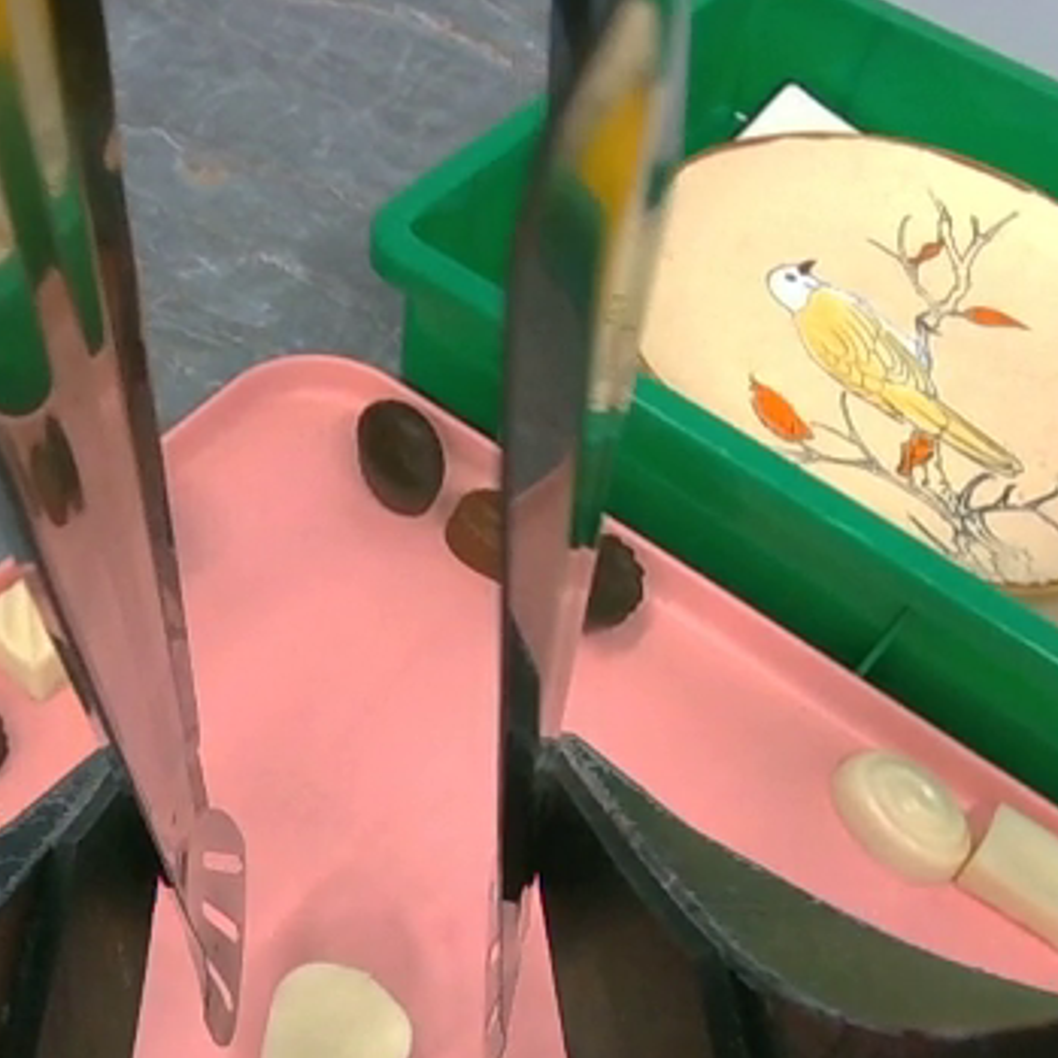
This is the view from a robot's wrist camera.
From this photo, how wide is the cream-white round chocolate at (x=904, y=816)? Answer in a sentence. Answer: It measures about 1.0 inches.
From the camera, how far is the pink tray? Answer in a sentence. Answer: It's about 13.1 inches away.
